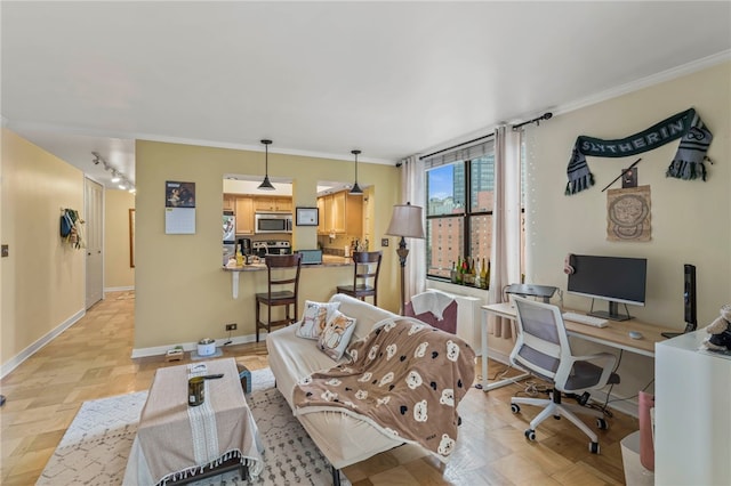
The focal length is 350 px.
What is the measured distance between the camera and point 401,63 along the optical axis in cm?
233

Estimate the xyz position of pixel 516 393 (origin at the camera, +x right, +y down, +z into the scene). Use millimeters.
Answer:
(1333, 1323, 3055)

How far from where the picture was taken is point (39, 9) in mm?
1769

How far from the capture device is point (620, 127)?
2.75m

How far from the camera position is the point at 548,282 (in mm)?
3275

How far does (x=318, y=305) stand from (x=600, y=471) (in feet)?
7.67

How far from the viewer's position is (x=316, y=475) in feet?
6.59

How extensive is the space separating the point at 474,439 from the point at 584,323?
1.15 m

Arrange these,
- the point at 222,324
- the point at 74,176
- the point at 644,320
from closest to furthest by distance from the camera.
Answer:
the point at 644,320
the point at 222,324
the point at 74,176

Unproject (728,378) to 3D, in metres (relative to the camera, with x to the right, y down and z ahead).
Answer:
(1.44, 0.54, 1.38)

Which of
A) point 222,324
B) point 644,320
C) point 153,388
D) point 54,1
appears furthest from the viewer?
point 222,324

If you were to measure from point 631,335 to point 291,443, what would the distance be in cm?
231

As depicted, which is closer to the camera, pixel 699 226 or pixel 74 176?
pixel 699 226

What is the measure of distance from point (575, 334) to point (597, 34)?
187 centimetres

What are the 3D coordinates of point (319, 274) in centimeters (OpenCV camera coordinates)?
(-66, 45, 492)

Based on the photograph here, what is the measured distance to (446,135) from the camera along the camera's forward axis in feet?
13.2

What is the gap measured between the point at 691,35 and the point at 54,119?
514 centimetres

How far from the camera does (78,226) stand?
5219mm

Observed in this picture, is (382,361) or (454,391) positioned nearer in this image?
(454,391)

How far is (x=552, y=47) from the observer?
2133 millimetres

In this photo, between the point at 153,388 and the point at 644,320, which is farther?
the point at 644,320

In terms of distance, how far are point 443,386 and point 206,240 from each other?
343cm

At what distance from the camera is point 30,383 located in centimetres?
321
